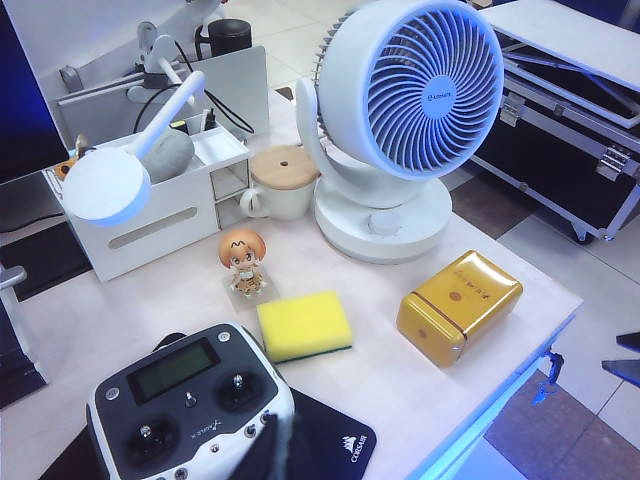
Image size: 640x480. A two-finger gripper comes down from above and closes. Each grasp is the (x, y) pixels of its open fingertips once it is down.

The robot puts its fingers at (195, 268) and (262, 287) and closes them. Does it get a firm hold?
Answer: No

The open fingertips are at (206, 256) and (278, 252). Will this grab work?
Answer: Yes

